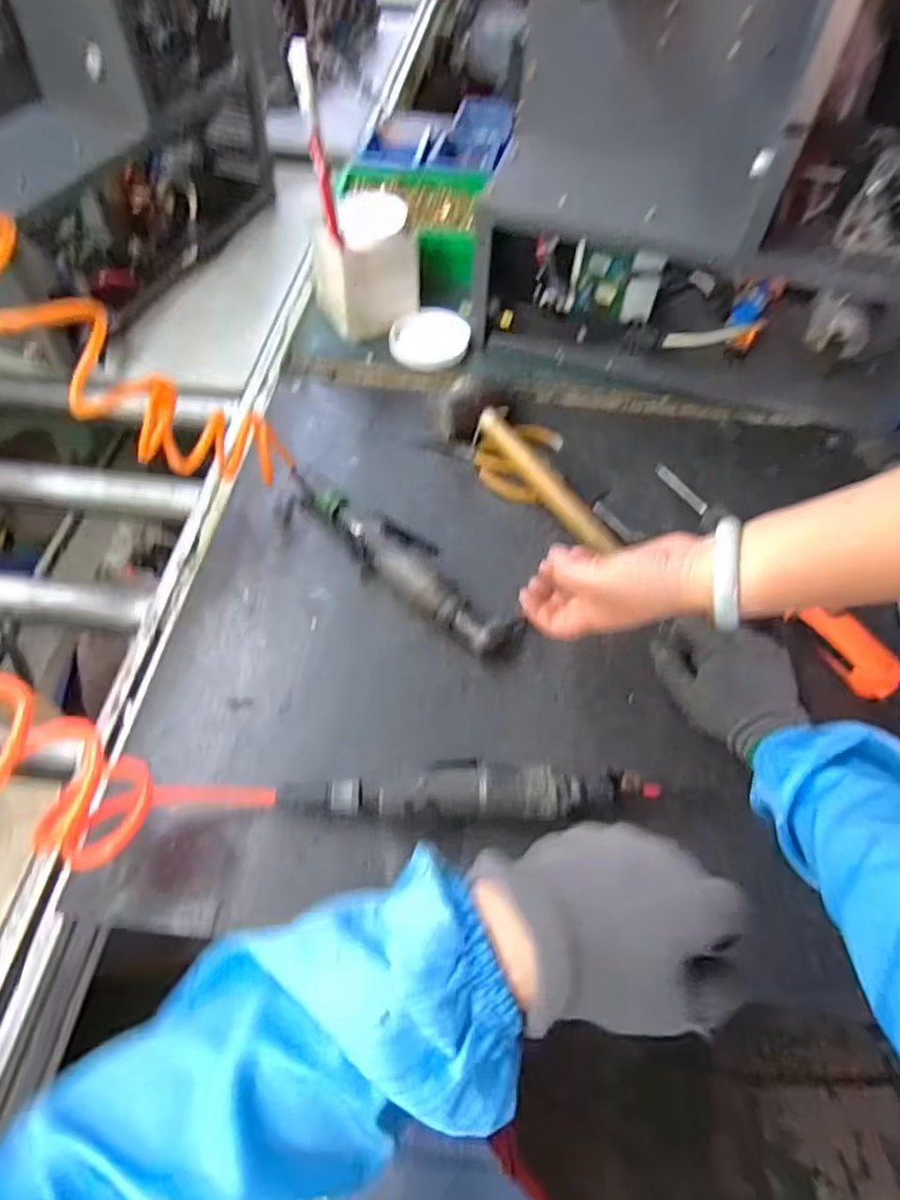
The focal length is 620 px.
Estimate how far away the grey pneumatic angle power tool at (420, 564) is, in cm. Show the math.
Edges: (290, 471), (515, 650)
Real span across the view: about 28.5 cm
Span in the image = sqrt((515 - 290)^2 + (650 - 471)^2) = 288 px
Depth = focal length * real span / span in the image = 620 * 28.5 / 288 = 61.4 cm
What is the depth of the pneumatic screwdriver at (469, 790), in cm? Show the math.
Edges: (278, 790), (660, 790)
Real span across the view: about 30.1 cm
Span in the image = 660 - 278 = 382 px
Depth = focal length * real span / span in the image = 620 * 30.1 / 382 = 48.9 cm
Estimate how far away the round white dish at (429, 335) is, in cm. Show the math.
Edges: (388, 339), (471, 339)
Real span across the view: about 10.6 cm
Span in the image = 471 - 388 = 83 px
Depth = focal length * real span / span in the image = 620 * 10.6 / 83 = 79.2 cm
